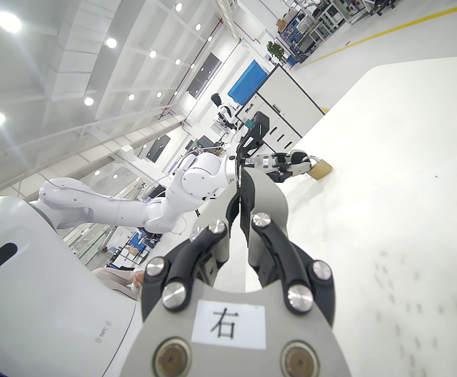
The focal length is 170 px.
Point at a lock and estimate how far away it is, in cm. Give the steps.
Pixel: (320, 169)
Opposite edges: (310, 175), (321, 159)
Size in pixels = √((321 - 310)² + (175 - 159)²) = 19 px
Actual size ≈ 4.1 cm
Distance from the camera = focal length × actual size / size in pixels = 170 × 4.1 / 19 = 36.7 cm
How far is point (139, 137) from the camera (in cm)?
531.1
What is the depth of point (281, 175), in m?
0.357
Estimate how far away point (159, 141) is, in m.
5.961
